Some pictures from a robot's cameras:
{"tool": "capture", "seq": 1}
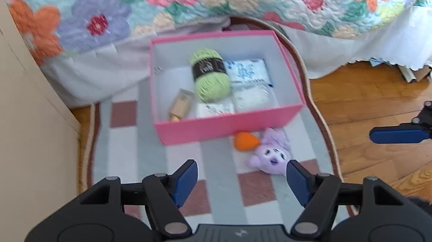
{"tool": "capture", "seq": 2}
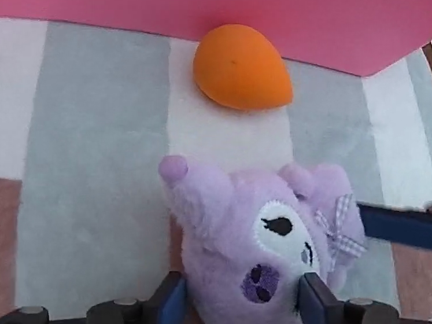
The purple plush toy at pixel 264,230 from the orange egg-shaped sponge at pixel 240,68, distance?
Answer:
I get 8.3 cm.
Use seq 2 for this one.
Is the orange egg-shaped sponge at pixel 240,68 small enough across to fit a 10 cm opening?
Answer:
Yes
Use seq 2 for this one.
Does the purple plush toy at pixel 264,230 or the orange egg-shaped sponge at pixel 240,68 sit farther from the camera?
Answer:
Farther: the orange egg-shaped sponge
